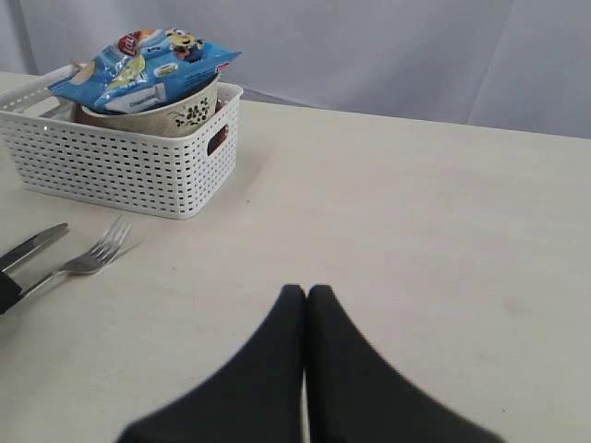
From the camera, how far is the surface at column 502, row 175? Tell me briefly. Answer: The estimated depth of the surface at column 502, row 175 from the camera is 21 in.
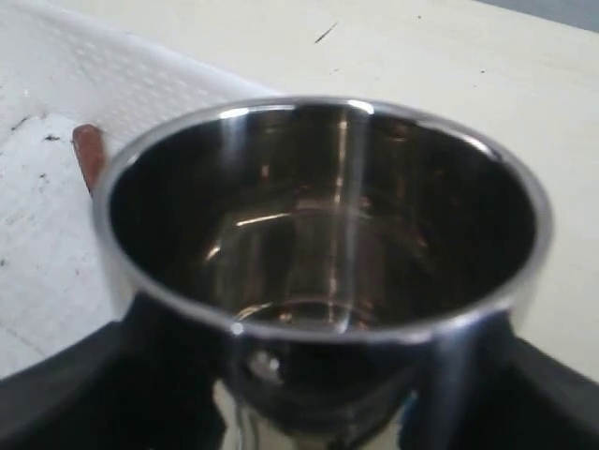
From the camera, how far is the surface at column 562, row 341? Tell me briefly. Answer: The estimated depth of the surface at column 562, row 341 from the camera is 8 in.
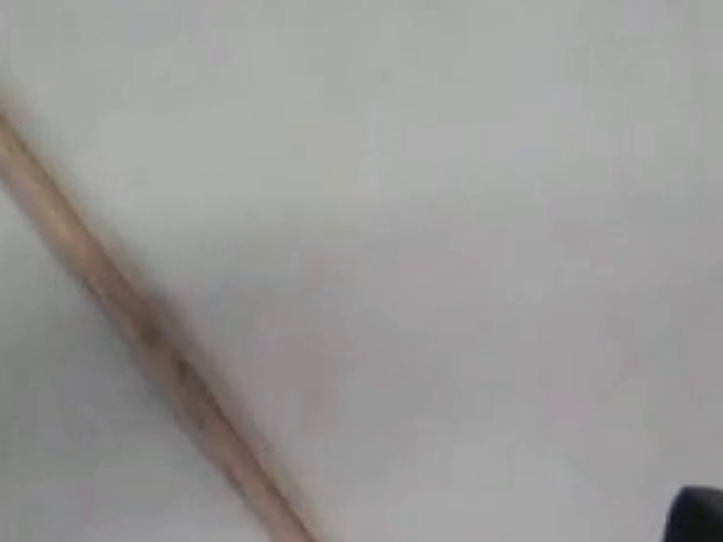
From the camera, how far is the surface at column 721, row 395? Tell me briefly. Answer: The estimated depth of the surface at column 721, row 395 from the camera is 11 in.
